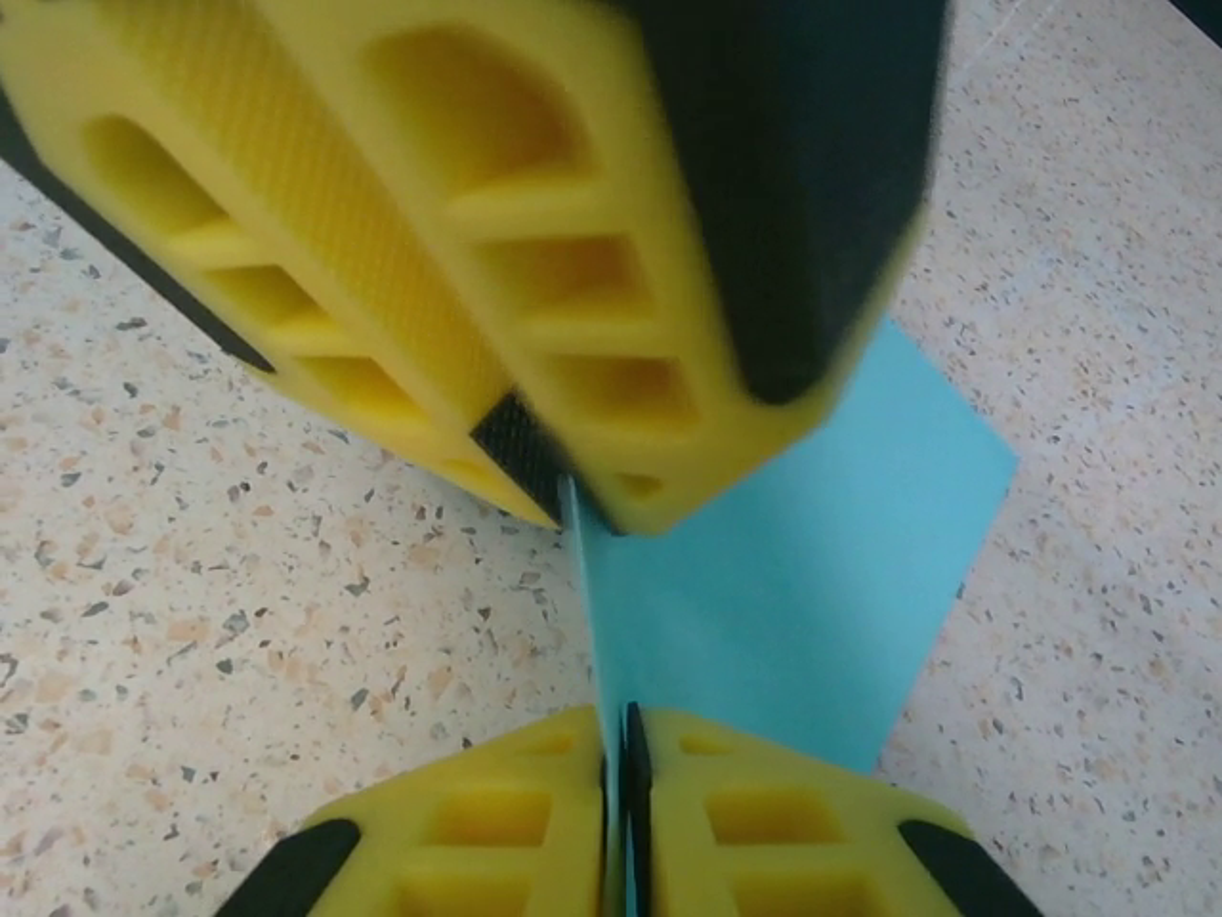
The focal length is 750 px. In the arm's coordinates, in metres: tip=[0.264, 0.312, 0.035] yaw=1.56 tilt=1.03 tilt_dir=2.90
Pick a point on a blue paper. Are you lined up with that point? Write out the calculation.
Blue paper: at (783, 616)
Spot straight below the gripper: (563, 773)
Error right in the picture ~ 0.042 m
Error up in the picture ~ 0.029 m
Picture right, in the arm's axes = (cos(yaw), sin(yaw)) = (cos(1.56), sin(1.56)) = (0.011, 1.000)
Picture up, in the arm's axes = (-sin(yaw), cos(yaw)) = (-1.000, 0.011)
Move = error right * picture right + error up * picture up = 0.042 * (0.011, 1.000) + 0.029 * (-1.000, 0.011) = (-0.029, 0.042) m
Target = tip + move = (0.264, 0.312) + (-0.029, 0.042) = (0.235, 0.354) m
Length of the move = sqrt((-0.029)**2 + 0.042**2) = 0.051 m
Lined up (within 0.02 m)? 0.051 >= 0.02, so no
